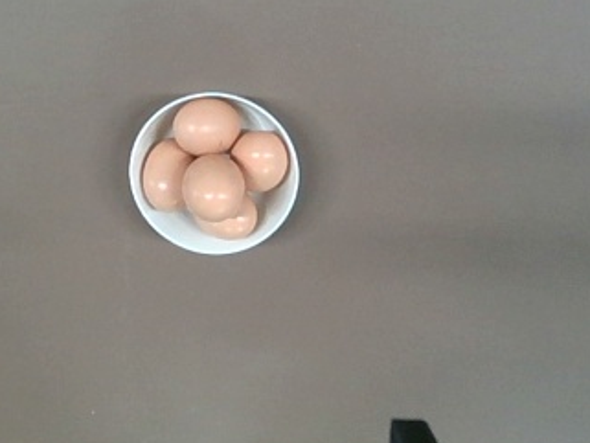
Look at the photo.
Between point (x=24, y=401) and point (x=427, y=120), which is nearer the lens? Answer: point (x=427, y=120)
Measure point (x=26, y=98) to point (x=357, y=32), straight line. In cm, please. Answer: 25.1
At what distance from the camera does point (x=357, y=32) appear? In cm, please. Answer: 50.9
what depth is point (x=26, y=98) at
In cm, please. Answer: 51.8
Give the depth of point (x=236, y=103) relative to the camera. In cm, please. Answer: 50.5
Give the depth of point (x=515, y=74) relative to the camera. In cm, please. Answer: 52.5
